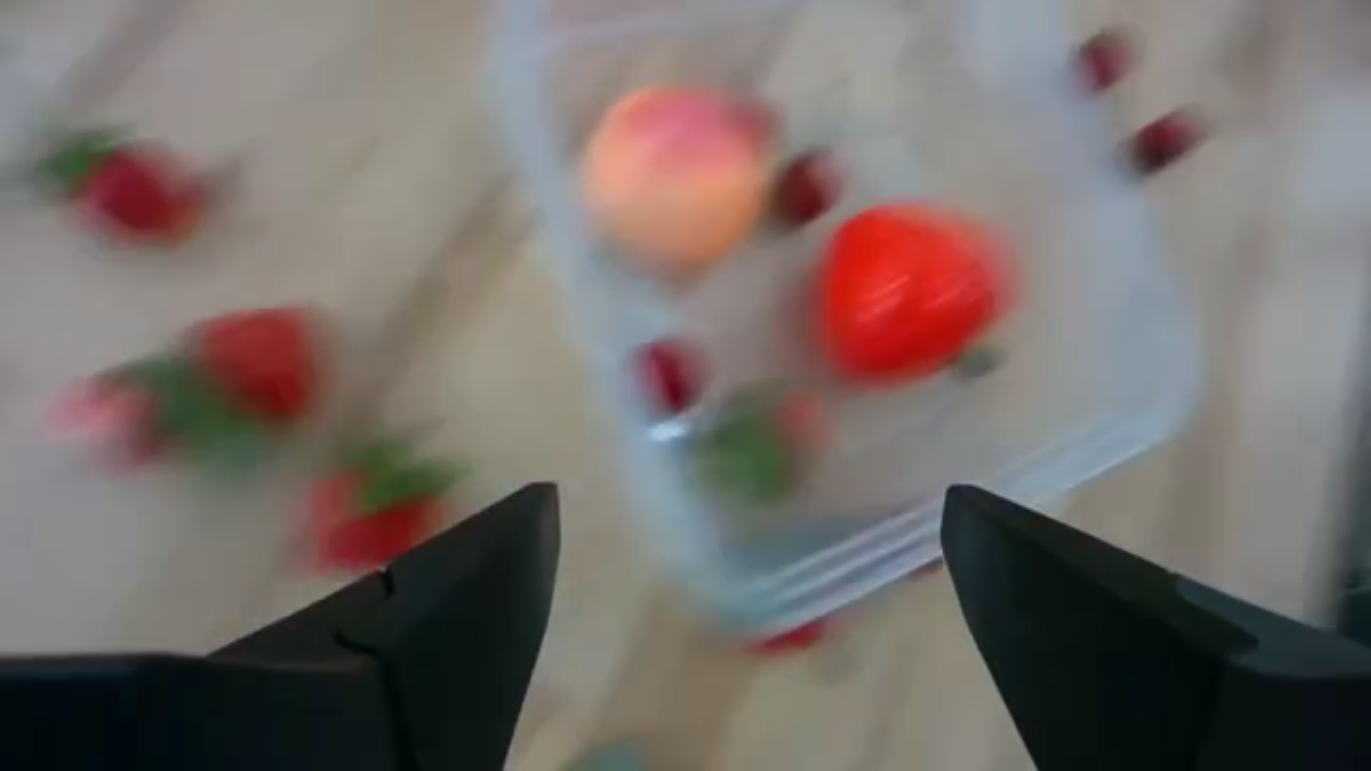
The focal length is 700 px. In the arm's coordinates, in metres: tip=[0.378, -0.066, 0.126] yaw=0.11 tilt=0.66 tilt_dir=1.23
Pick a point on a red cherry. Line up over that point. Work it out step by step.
Red cherry: at (806, 183)
Where the gripper would land: (602, 536)
Gap right in the picture: about 0.062 m
Gap up in the picture: about 0.120 m
Picture right, in the arm's axes = (cos(yaw), sin(yaw)) = (cos(0.11), sin(0.11)) = (0.994, 0.110)
Picture up, in the arm's axes = (-sin(yaw), cos(yaw)) = (-0.110, 0.994)
Move = gap right * picture right + gap up * picture up = 0.062 * (0.994, 0.110) + 0.120 * (-0.110, 0.994) = (0.048, 0.126) m
Goal = tip + move = (0.378, -0.066) + (0.048, 0.126) = (0.426, 0.060) m
Length of the move = sqrt(0.048^2 + 0.126^2) = 0.135 m
Already lined up (within 0.02 m)? 0.135 >= 0.02, so no
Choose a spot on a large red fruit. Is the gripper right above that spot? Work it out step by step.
Large red fruit: at (911, 277)
Where the gripper would land: (602, 536)
Gap right in the picture: about 0.081 m
Gap up in the picture: about 0.077 m
Picture right, in the arm's axes = (cos(yaw), sin(yaw)) = (cos(0.11), sin(0.11)) = (0.994, 0.110)
Picture up, in the arm's axes = (-sin(yaw), cos(yaw)) = (-0.110, 0.994)
Move = gap right * picture right + gap up * picture up = 0.081 * (0.994, 0.110) + 0.077 * (-0.110, 0.994) = (0.072, 0.085) m
Goal = tip + move = (0.378, -0.066) + (0.072, 0.085) = (0.450, 0.019) m
Length of the move = sqrt(0.072^2 + 0.085^2) = 0.111 m
Lined up (within 0.02 m)? 0.111 >= 0.02, so no
